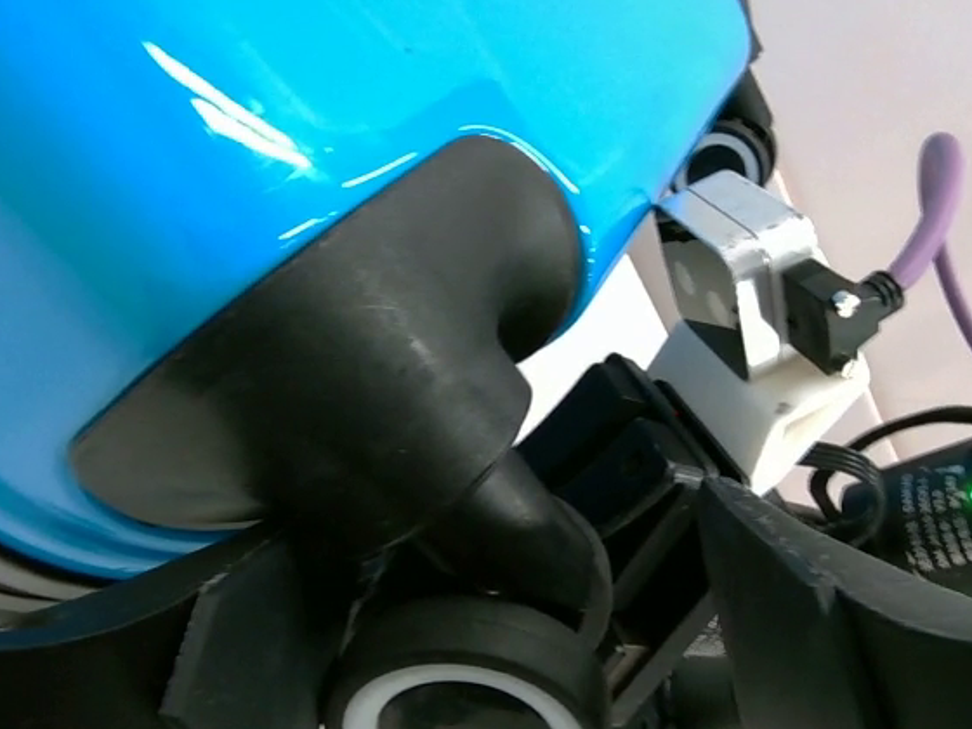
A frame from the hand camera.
In this wrist-cam shot, is the black-and-white caster wheel at (466, 721) on the left or the right side of the fingers? Answer in a sentence. With respect to the fingers, the black-and-white caster wheel at (466, 721) is located on the left.
